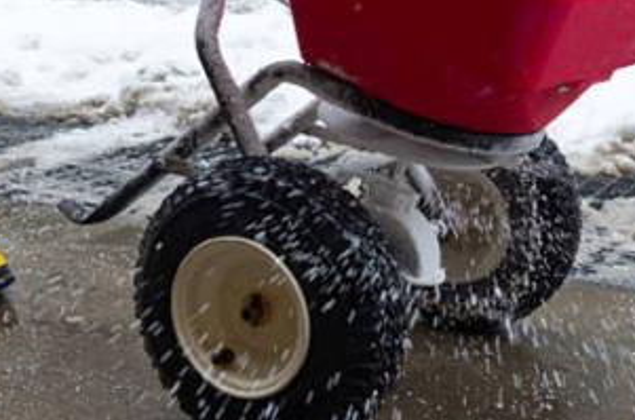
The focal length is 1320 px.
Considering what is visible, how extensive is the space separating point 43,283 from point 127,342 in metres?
0.38

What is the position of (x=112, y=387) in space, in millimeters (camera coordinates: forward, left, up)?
(2211, 345, -299)

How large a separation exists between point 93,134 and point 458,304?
6.27ft

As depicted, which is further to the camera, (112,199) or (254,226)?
(112,199)

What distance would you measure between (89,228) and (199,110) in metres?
1.18

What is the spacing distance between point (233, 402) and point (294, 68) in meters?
0.52

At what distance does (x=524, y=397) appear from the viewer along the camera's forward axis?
2.24 meters

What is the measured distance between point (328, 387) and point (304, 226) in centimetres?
22

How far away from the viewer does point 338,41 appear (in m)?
1.89

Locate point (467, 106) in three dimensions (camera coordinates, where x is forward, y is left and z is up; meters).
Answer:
(1.86, -0.21, 0.14)

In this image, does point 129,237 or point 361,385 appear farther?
point 129,237

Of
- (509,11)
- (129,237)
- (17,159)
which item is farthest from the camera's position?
(17,159)

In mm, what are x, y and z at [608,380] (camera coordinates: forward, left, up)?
(2322, -503, -295)

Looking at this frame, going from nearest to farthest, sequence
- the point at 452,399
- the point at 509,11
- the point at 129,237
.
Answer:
the point at 509,11 → the point at 452,399 → the point at 129,237

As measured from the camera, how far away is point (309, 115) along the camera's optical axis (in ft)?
7.24

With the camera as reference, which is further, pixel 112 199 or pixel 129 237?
pixel 129 237

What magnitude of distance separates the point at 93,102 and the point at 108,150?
67cm

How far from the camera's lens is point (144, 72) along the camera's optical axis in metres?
4.66

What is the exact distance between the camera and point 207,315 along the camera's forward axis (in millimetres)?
1973

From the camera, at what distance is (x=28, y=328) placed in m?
2.47

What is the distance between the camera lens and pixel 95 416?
2.09 metres

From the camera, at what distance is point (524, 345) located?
248cm

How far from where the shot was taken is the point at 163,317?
6.44ft
